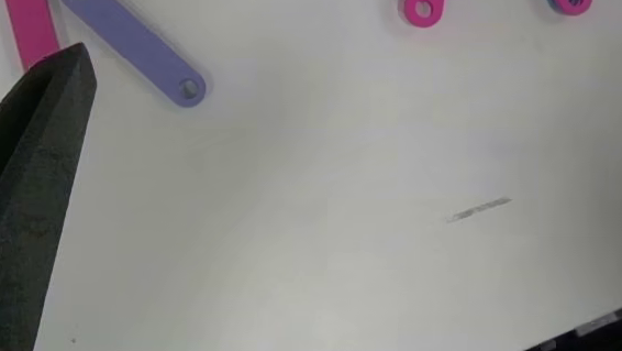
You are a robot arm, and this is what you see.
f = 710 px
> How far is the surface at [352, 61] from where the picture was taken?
Approximately 36.0 centimetres
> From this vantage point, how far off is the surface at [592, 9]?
Approximately 38.2 centimetres
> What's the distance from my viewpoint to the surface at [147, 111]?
Approximately 34.4 centimetres
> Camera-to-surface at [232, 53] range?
Approximately 35.1 centimetres
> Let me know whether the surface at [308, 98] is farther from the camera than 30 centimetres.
Yep
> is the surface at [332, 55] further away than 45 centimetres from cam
Nope
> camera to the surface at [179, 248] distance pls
Approximately 34.3 centimetres
